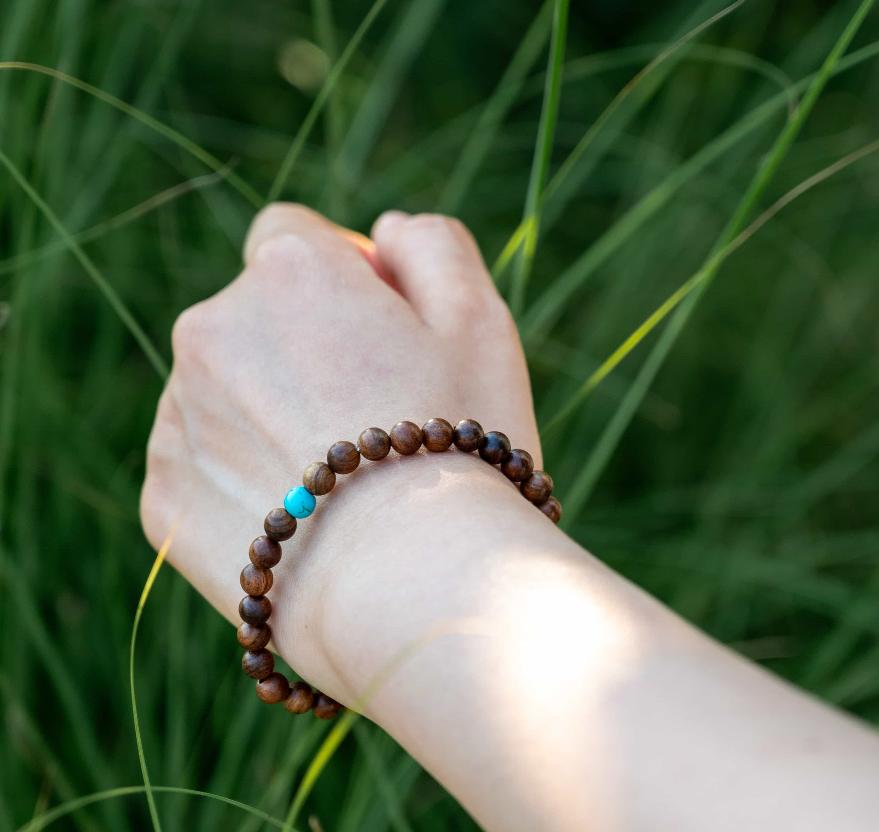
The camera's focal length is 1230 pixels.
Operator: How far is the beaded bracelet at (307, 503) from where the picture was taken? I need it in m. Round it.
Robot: The scene depth at the beaded bracelet at (307, 503) is 0.25 meters.
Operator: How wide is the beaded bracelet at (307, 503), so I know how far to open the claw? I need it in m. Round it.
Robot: Measured across, the beaded bracelet at (307, 503) comes to 0.07 meters.
